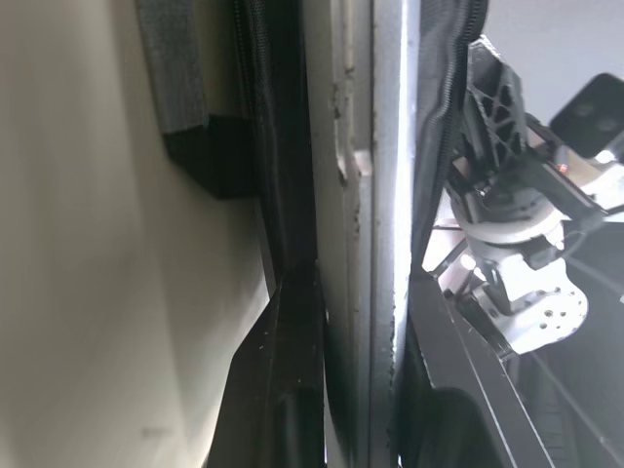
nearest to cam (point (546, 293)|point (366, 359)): point (366, 359)
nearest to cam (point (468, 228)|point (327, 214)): point (327, 214)
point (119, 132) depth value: 0.075 m
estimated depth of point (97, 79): 0.070 m
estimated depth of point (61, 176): 0.066 m
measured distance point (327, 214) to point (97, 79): 0.049 m
